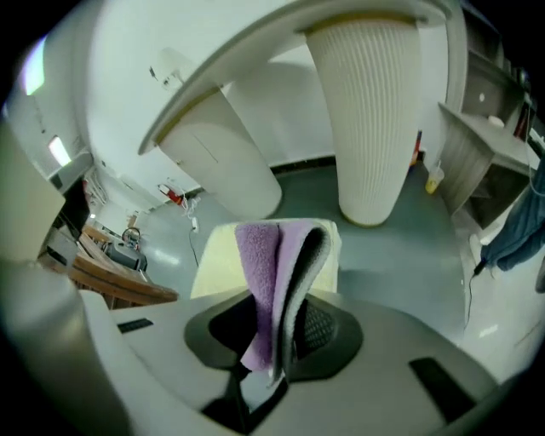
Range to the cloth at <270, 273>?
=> 84mm
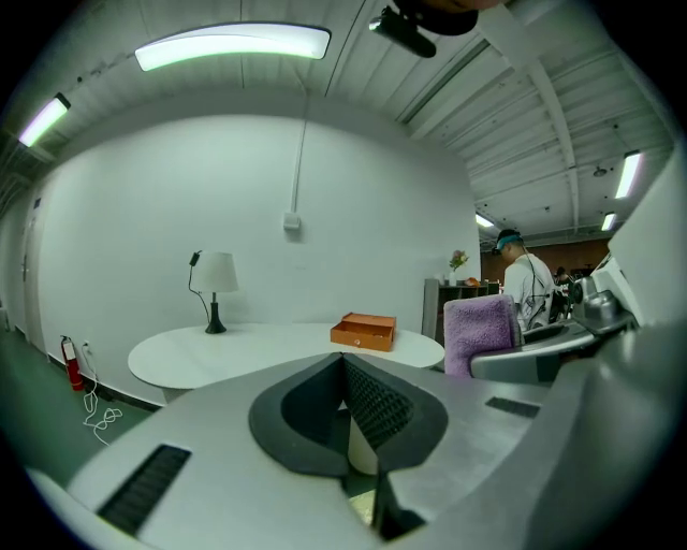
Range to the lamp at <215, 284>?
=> 550mm
